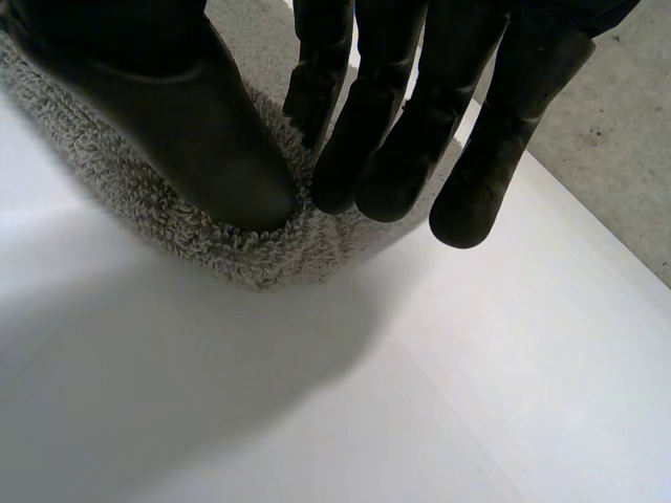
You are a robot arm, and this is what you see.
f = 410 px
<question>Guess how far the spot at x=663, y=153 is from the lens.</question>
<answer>about 20 inches</answer>
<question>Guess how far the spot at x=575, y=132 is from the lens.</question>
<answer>about 22 inches</answer>
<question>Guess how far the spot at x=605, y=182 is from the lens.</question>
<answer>about 22 inches</answer>
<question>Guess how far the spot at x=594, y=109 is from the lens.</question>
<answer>about 21 inches</answer>
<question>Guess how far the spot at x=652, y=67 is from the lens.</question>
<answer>about 19 inches</answer>
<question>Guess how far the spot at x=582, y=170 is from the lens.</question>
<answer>about 22 inches</answer>
